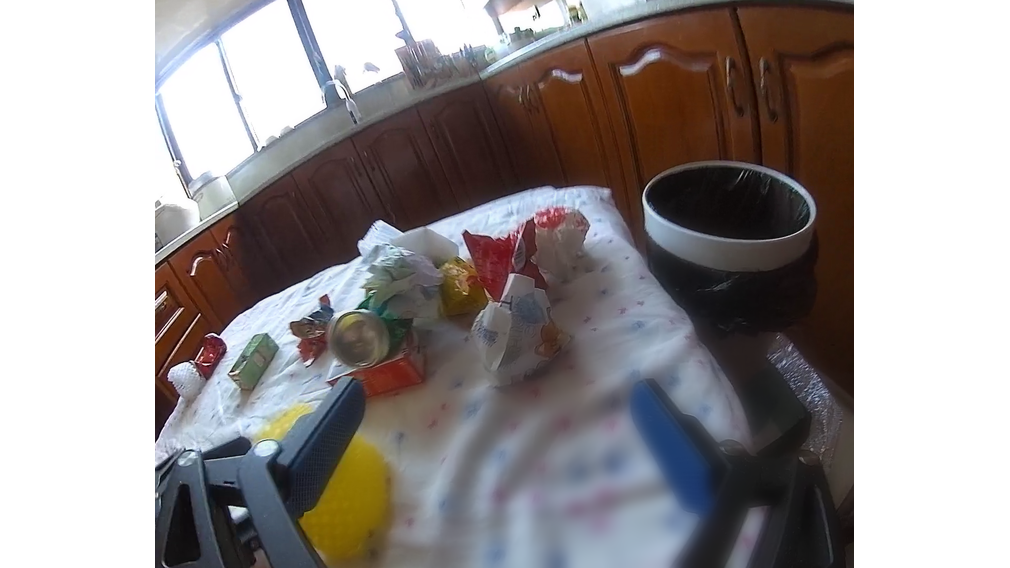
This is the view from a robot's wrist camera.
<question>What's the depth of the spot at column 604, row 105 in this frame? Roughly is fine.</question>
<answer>About 76 centimeters from the camera.</answer>
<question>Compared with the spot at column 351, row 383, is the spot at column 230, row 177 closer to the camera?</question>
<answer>No.</answer>
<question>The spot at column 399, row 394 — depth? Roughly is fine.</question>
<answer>Looks like 24 centimeters.</answer>
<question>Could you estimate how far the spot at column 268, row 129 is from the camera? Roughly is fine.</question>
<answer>161 centimeters, roughly.</answer>
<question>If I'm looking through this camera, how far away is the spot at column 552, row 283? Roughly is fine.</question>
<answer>Estimated at 29 centimeters.</answer>
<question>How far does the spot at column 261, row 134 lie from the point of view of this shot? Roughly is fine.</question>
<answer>Depth: 160 centimeters.</answer>
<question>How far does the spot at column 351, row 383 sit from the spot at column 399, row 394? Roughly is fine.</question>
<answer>Looks like 15 centimeters.</answer>
